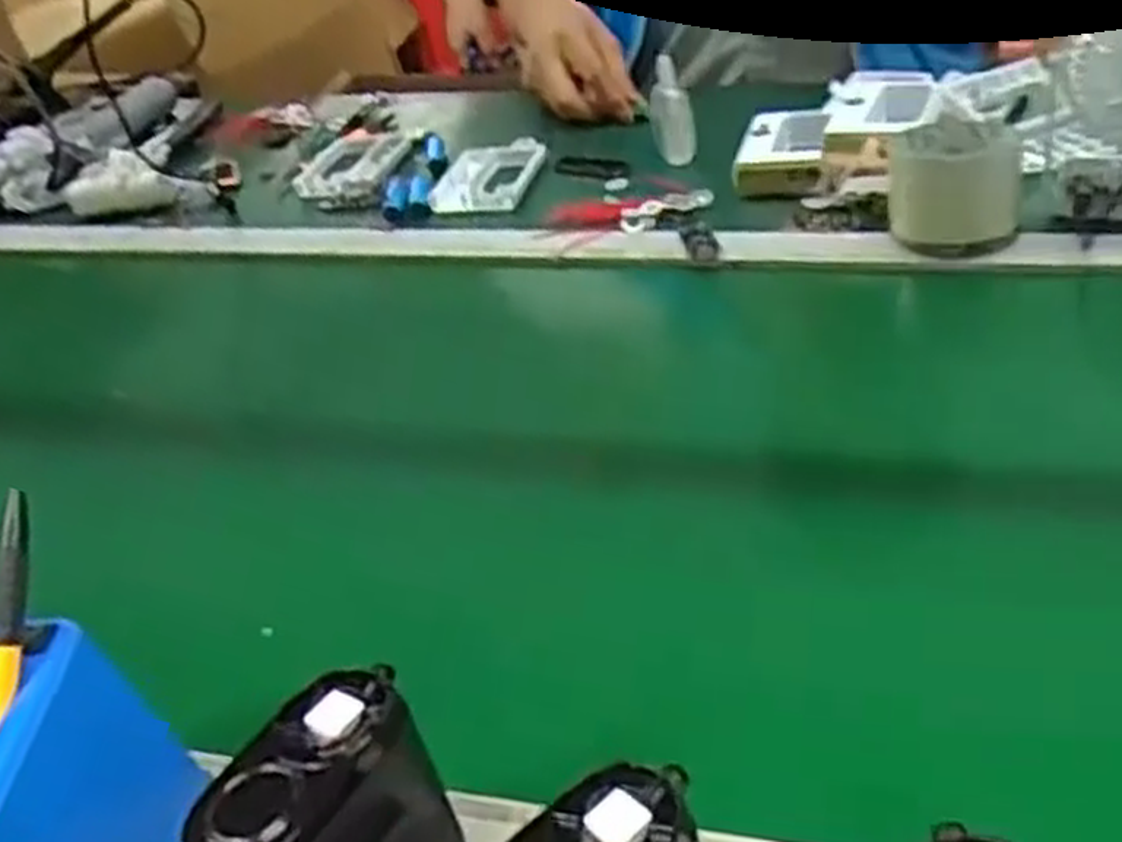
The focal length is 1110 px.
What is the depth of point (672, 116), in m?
0.839
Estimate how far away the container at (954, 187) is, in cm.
68.8
